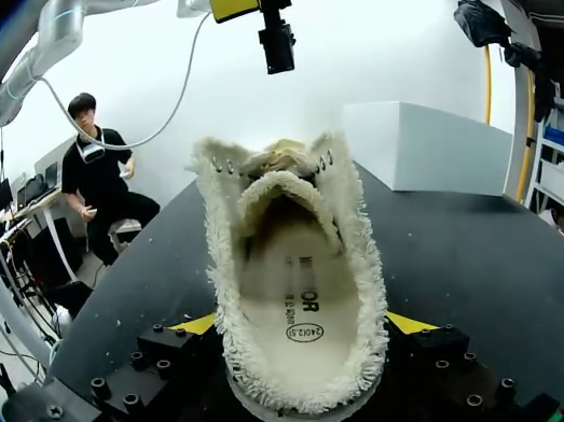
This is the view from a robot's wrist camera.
Is the shoe more than 3 cm in width? Return a boolean.
True
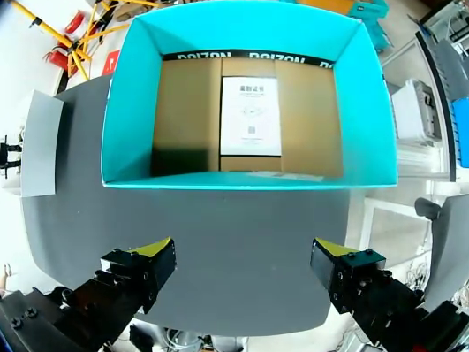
Is the white sheet more than 5 cm in width? Return a boolean.
True
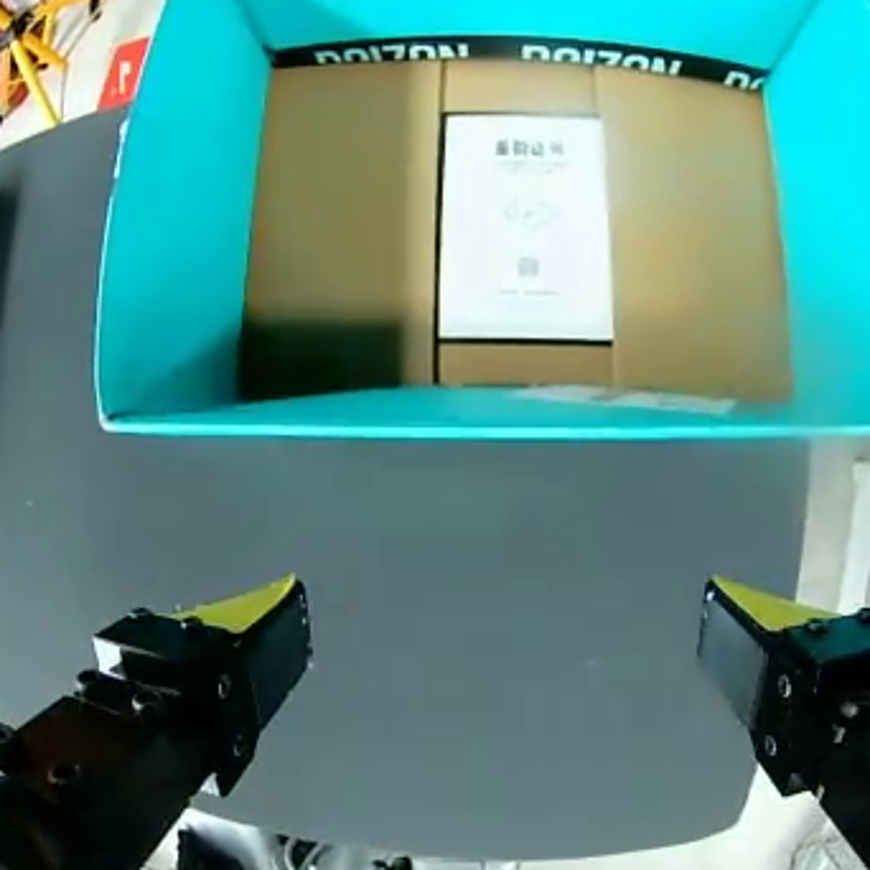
Is the white printed sheet more than 5 cm in width? Return a boolean.
True
